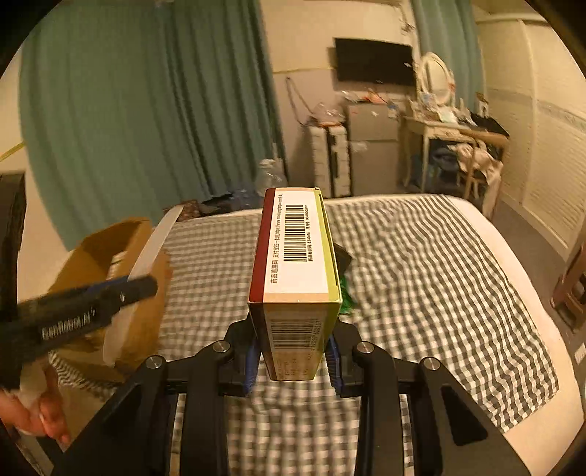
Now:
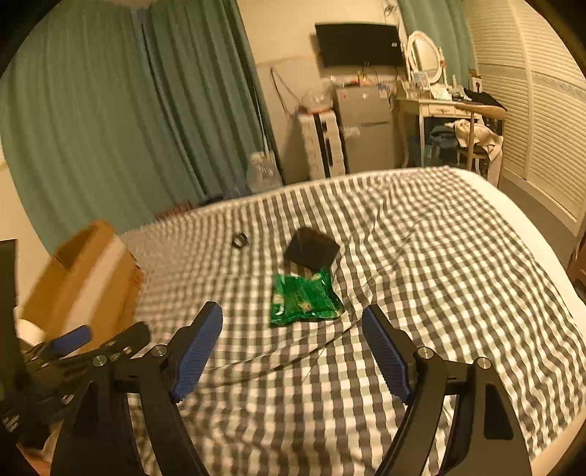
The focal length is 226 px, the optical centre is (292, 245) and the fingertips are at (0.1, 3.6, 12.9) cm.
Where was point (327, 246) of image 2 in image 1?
[342, 257]
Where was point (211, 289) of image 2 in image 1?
[245, 286]
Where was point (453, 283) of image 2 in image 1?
[438, 294]
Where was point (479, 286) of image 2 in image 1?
[459, 298]
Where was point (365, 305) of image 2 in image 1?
[372, 305]
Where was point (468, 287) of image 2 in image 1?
[450, 298]
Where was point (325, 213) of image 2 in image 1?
[340, 230]
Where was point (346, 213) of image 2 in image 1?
[358, 231]
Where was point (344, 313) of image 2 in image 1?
[356, 311]
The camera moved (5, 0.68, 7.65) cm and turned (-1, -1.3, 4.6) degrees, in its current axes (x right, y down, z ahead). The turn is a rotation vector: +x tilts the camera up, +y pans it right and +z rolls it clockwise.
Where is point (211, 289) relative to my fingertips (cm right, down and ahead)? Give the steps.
Match in image 1: (245, 286)
Lens distortion: too large to triangulate
Estimated depth ≈ 31.2 cm
Right of the camera ≈ -12.0 cm
Down from the camera ≈ 6.4 cm
From the fingertips = (right, down, depth) - fingertips = (-12.0, 6.4, 31.2) - (0.1, 3.6, 12.9) = (-12.1, 2.8, 18.3) cm
Between the fingers? no
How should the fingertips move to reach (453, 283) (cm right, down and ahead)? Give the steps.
Match in image 1: (438, 294)
Lens distortion: too large to triangulate
Estimated depth ≈ 22.2 cm
Right of the camera ≈ 19.7 cm
Down from the camera ≈ 4.7 cm
From the fingertips = (right, down, depth) - fingertips = (19.7, 4.7, 22.2) - (0.1, 3.6, 12.9) = (19.6, 1.1, 9.3) cm
Between the fingers? no
